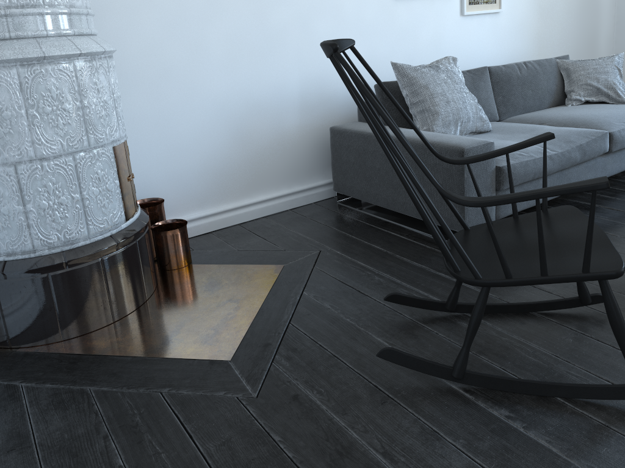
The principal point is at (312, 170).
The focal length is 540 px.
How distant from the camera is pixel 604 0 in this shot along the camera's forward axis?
4851 mm

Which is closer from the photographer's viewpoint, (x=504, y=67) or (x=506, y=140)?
(x=506, y=140)

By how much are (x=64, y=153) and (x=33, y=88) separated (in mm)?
246

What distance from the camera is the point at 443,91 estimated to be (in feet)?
9.66

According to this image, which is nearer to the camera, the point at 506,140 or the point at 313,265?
the point at 313,265

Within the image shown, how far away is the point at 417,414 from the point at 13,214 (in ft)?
4.84

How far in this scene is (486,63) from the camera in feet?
13.4

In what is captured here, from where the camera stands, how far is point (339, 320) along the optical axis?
1.97m

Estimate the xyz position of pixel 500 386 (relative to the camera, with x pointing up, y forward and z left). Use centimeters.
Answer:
(-61, 152, -53)

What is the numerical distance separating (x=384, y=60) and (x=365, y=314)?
1999 mm

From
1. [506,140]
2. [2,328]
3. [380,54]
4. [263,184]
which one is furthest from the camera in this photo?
[380,54]

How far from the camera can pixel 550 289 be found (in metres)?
2.07

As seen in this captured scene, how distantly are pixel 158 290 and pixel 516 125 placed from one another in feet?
7.41

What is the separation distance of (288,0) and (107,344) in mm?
2044

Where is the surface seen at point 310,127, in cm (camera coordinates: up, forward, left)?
(26, 329, 1)

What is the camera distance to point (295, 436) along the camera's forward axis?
142cm

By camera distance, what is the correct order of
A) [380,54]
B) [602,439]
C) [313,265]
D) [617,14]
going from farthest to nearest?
[617,14], [380,54], [313,265], [602,439]

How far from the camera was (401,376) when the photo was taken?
1627mm

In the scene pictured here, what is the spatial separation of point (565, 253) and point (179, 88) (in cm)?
201

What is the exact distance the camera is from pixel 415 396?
1.54 m

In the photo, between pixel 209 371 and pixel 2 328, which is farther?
pixel 2 328

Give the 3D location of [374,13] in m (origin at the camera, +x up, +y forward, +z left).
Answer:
(1.00, 3.42, -0.39)

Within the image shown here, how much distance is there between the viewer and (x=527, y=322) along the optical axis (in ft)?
6.10
